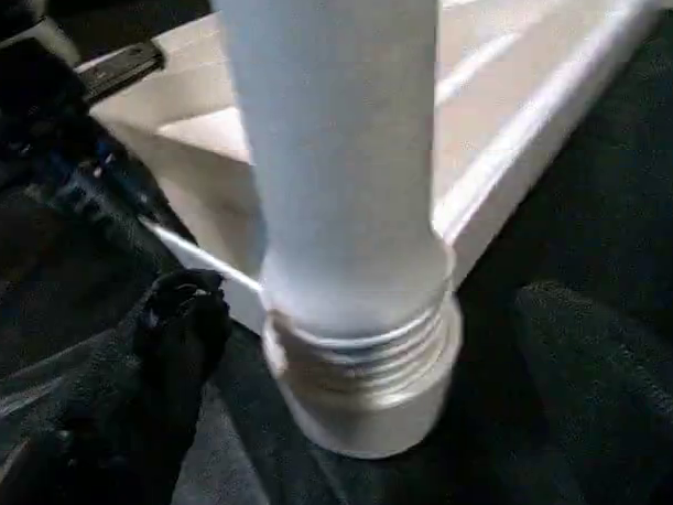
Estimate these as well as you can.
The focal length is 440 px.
### Does point column 335, row 468 sit beyond the 0.093 meters mark from the camera?
Yep

### I need to know: is point column 637, row 436 nearer the camera than point column 443, row 420 is?
Yep

### Say which is more distant from the camera: point column 632, row 305 or point column 74, row 251.
Point column 74, row 251 is deeper.

### Figure out whether point column 261, row 376 or point column 606, row 377 is nearer the camera.
Closer: point column 606, row 377

### Using depth, how far is point column 261, row 376 from point column 335, row 468?
Roughly 0.040 meters.

### Estimate how far point column 637, row 436 lies from point column 606, row 377 in the physical scene.
It's about 0.009 meters.

### How distant is point column 632, row 305 from point column 74, row 251?
Best guess: 0.245 meters.

